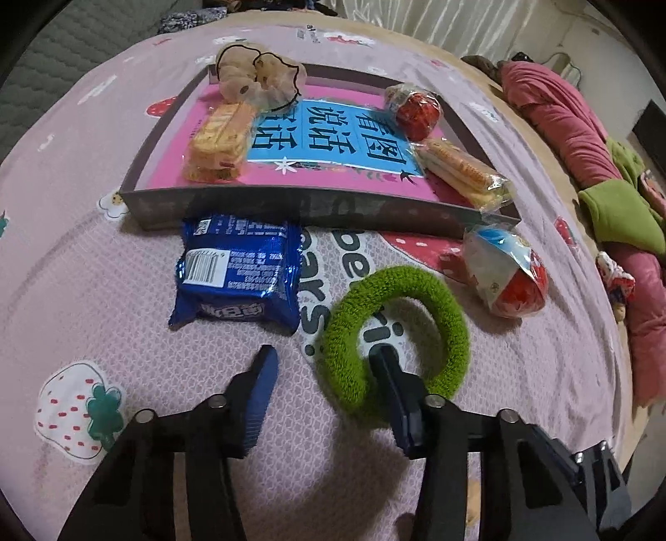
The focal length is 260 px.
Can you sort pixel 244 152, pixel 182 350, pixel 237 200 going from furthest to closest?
pixel 244 152 > pixel 237 200 > pixel 182 350

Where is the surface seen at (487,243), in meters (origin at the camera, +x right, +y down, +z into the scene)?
(0.096, -0.025, 0.133)

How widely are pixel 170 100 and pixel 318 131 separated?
0.187 m

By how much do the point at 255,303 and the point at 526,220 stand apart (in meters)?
0.282

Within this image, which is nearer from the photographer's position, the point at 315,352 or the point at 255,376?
the point at 255,376

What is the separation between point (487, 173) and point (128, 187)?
257 millimetres

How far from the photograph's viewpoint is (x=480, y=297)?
14.4cm

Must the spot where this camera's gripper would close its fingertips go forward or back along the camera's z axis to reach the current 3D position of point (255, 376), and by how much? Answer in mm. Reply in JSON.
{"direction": "back", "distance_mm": 40}

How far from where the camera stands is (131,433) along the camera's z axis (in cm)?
5.2

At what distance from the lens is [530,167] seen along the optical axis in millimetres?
292

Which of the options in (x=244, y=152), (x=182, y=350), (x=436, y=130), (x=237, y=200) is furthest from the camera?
(x=436, y=130)

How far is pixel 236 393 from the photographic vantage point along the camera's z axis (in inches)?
3.15

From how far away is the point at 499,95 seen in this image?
56.5cm

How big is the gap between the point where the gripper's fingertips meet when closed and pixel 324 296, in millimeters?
31

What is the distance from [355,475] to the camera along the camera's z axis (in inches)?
3.76

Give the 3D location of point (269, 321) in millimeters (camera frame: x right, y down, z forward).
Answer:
(-30, 18, 127)

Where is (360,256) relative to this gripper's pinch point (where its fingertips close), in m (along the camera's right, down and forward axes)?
(0.020, -0.053, 0.027)

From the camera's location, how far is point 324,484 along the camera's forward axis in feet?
0.301

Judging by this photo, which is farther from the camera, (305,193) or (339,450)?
(305,193)

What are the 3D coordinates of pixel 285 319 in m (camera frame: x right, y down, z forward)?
(-0.022, 0.017, 0.125)

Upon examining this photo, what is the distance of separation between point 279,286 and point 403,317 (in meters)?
0.070

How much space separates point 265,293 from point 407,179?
0.508ft

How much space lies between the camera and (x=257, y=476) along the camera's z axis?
0.293 feet

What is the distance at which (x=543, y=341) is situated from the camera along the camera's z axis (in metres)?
0.149

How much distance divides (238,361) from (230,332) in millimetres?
15

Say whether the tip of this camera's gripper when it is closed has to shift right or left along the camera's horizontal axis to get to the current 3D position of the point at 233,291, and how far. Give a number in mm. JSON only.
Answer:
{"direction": "left", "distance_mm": 44}

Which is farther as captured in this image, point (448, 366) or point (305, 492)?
point (448, 366)
